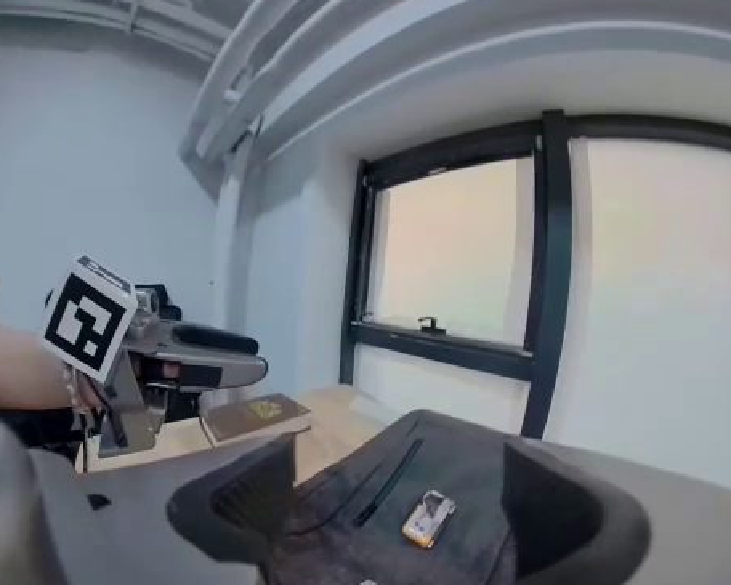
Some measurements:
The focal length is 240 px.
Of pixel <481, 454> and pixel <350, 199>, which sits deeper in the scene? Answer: Pixel <350, 199>, I'd say.
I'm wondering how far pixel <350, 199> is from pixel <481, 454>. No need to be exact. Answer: Straight line: 117 cm.
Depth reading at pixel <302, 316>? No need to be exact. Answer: The camera is 104 cm from pixel <302, 316>.
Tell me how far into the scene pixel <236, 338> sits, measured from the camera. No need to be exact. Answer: Roughly 24 cm.
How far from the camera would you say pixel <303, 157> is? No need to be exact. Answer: Approximately 117 cm.
